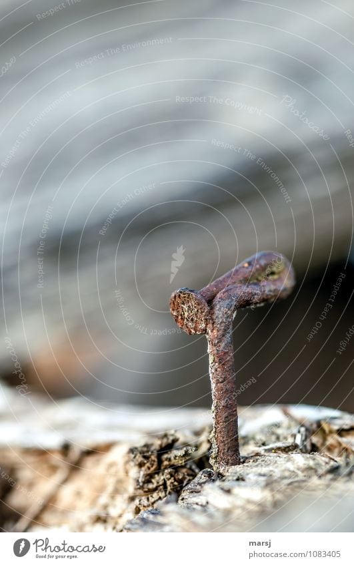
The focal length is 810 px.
Q1. How far from the camera would you say the rusty nail at x=218, y=331 is? Say it as you would aloud.
A1. Twelve centimetres

